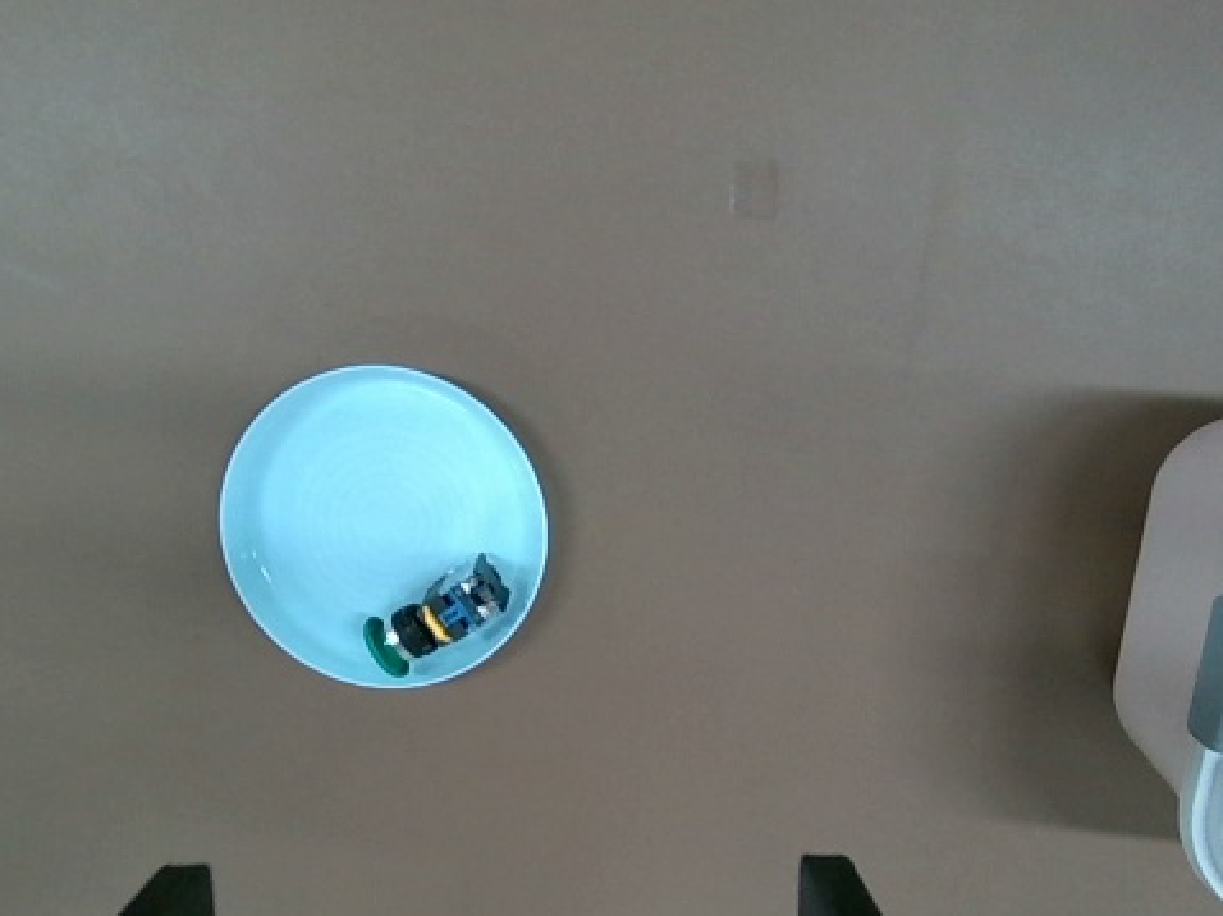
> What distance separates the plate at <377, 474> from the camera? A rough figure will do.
Its depth is about 56 cm.
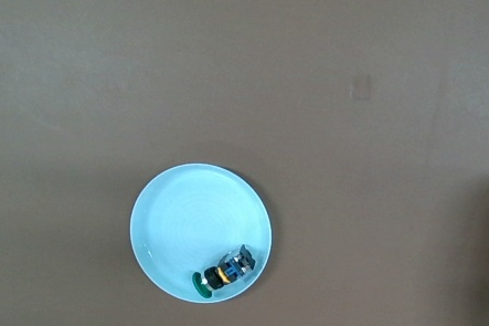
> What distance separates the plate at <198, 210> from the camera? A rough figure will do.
Its depth is about 56 cm.
